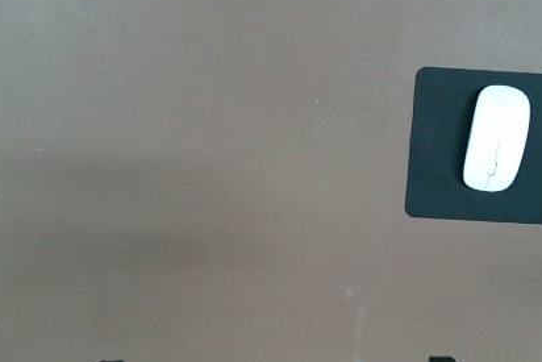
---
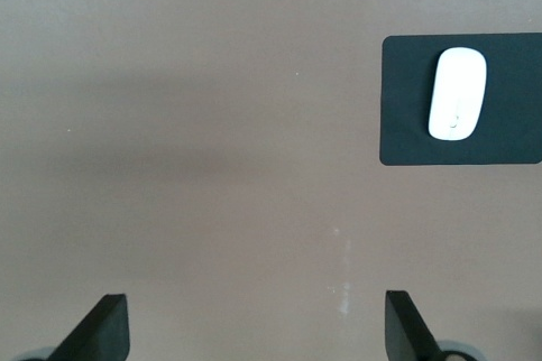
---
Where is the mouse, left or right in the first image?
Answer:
Right.
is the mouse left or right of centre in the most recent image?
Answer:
Right.
